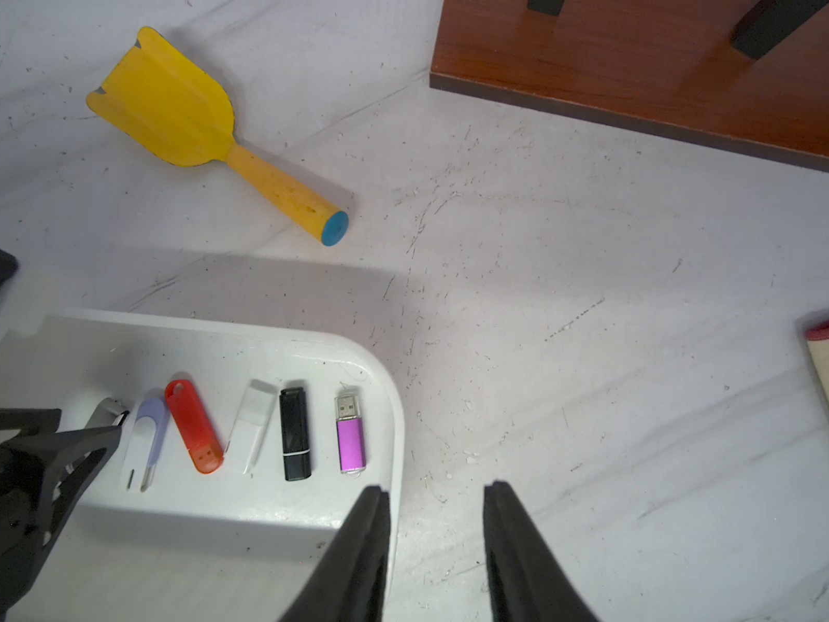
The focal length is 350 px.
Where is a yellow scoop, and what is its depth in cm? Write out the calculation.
Location: (158, 98)
Opposite edges: (117, 65), (337, 241)
Apparent size = √((337 - 117)² + (241 - 65)²) = 282 px
Real size ≈ 20.5 cm
Depth = focal length × real size / apparent size = 350 × 20.5 / 282 = 25.4 cm
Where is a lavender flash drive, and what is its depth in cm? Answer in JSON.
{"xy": [348, 418], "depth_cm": 24.6}
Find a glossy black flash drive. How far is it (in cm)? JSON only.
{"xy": [293, 396], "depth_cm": 24.1}
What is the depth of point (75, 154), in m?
0.27
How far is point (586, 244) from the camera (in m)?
0.27
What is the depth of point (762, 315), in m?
0.26
